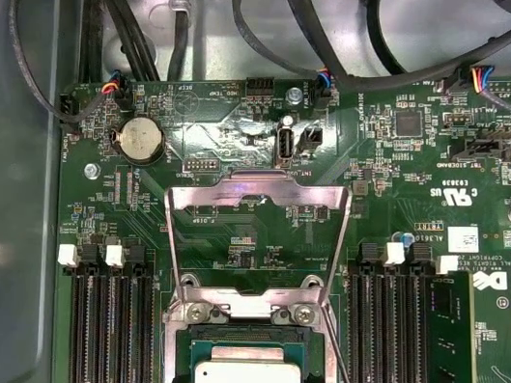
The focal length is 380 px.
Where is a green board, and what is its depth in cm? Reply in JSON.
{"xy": [388, 140], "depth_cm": 17.4}
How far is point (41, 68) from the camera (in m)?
0.169
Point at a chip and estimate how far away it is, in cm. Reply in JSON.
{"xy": [408, 120], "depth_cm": 17.3}
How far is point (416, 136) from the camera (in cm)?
17.2
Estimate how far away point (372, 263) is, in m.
0.158
